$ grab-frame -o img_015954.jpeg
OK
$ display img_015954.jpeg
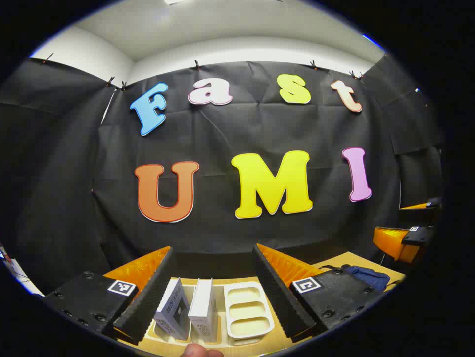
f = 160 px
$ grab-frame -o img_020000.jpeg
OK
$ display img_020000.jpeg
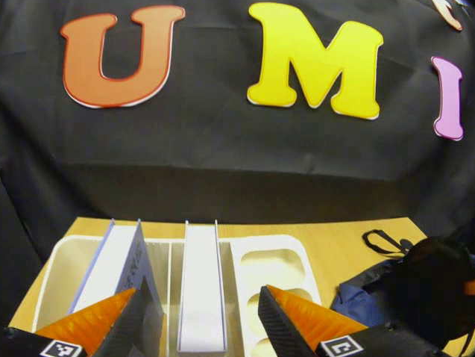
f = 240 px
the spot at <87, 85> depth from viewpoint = 0.43 m
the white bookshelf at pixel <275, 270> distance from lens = 0.27 m
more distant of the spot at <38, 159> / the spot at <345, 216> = The spot at <345, 216>
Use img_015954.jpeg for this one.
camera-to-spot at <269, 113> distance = 0.72 m
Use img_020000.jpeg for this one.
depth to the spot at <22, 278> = 0.50 m
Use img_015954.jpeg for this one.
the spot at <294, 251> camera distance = 0.61 m
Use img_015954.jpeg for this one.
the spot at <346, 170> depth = 0.63 m
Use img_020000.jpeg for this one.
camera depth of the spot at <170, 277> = 0.30 m
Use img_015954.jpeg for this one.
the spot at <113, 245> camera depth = 0.55 m
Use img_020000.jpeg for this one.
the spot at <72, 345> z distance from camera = 0.05 m
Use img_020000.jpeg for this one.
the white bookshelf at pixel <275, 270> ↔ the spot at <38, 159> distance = 0.66 m
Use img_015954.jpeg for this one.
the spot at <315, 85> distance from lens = 0.76 m
